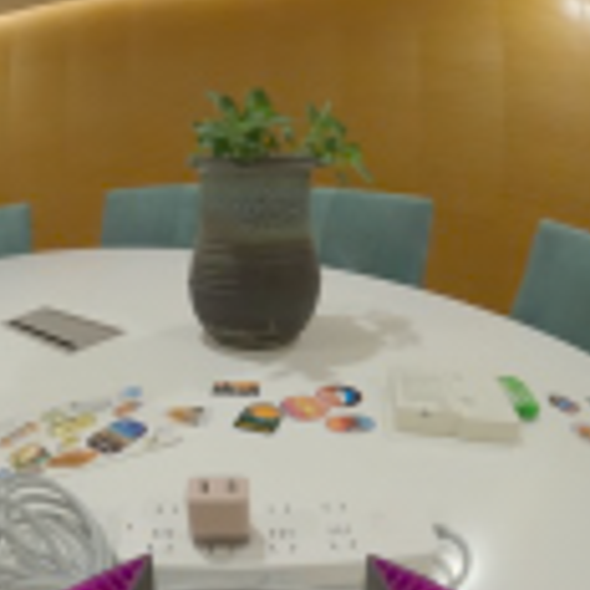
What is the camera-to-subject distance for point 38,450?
380 millimetres

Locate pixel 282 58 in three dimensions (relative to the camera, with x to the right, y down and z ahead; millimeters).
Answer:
(-55, -1624, 2694)

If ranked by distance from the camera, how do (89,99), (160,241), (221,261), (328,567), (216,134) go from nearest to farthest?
1. (328,567)
2. (216,134)
3. (221,261)
4. (160,241)
5. (89,99)

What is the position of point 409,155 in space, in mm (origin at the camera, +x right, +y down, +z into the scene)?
(686, -870, 2546)

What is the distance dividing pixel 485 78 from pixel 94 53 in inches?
101.63

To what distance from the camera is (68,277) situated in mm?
1129

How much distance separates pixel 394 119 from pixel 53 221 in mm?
2424

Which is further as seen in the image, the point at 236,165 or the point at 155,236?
the point at 155,236

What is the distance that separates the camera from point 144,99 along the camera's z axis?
2.836 m

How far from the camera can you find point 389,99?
8.239 ft

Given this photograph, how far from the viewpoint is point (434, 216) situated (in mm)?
2556

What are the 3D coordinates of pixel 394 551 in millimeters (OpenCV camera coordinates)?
(70, 167, 256)

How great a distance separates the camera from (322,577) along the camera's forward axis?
247 millimetres

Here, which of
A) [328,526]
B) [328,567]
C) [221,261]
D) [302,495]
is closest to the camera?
[328,567]

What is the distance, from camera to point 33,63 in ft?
8.349

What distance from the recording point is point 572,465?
0.399 metres

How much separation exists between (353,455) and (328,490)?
0.203 feet

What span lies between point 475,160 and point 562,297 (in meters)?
1.490

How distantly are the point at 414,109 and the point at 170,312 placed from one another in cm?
222.7

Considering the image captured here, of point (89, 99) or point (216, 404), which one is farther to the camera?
point (89, 99)

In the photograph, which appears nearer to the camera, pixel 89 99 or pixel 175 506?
pixel 175 506

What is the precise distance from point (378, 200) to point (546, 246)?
23.37 inches

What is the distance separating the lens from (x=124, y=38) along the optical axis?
267.3cm
